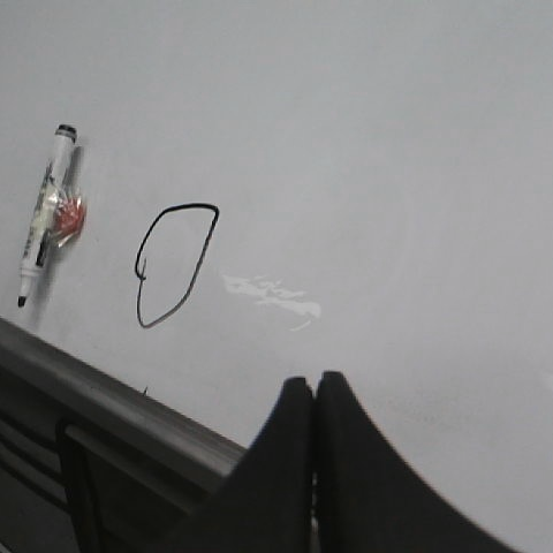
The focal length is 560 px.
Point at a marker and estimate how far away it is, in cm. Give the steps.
Location: (42, 224)
Endpoints: (22, 306), (67, 125)
Apparent span = sqrt((67 - 22)^2 + (306 - 125)^2) = 187 px
Actual span: about 13.9 cm
Depth = focal length * actual span / apparent span = 560 * 13.9 / 187 = 41.6 cm
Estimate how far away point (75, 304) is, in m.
0.415
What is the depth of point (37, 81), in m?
0.499
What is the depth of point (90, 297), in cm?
40.9
